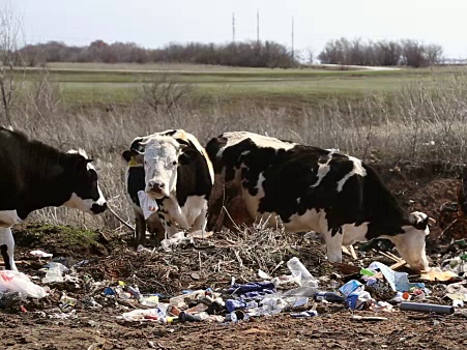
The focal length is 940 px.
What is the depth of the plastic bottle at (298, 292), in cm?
969.5
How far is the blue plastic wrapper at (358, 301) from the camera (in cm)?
929.7
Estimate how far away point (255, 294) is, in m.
9.742
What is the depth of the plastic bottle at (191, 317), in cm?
886.7
